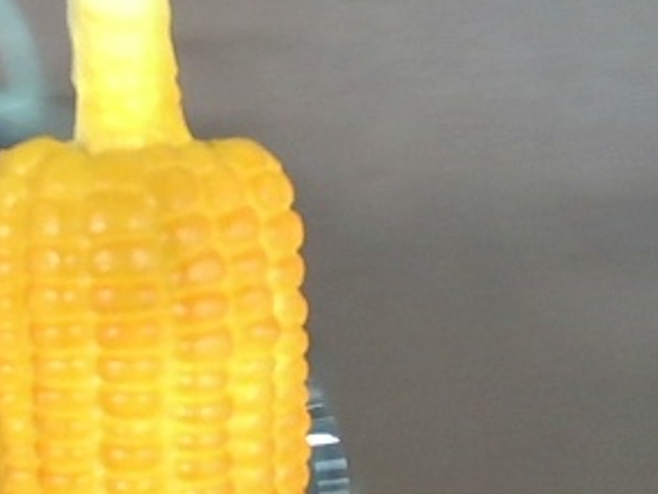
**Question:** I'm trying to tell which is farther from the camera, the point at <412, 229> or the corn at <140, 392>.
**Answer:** point at <412, 229>

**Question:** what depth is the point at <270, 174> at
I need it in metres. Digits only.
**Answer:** 0.12

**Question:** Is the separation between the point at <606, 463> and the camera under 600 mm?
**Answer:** yes

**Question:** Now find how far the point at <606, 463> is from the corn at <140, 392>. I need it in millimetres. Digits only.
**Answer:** 300

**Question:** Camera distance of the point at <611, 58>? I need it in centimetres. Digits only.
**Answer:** 34

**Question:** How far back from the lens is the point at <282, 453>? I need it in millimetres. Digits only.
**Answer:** 119

